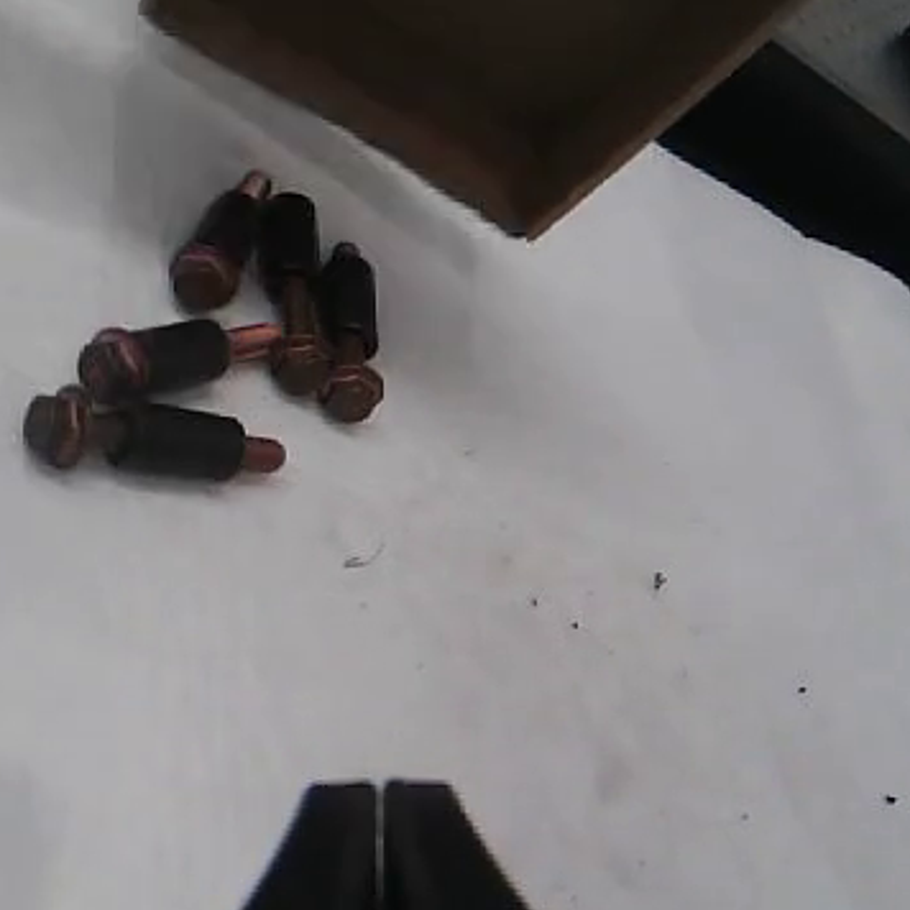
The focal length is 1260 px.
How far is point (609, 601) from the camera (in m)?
0.420
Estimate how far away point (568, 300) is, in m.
0.511
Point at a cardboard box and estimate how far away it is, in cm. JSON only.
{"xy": [512, 88], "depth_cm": 42.7}
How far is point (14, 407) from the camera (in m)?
0.310
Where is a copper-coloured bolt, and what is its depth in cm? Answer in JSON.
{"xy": [126, 369], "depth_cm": 31.3}
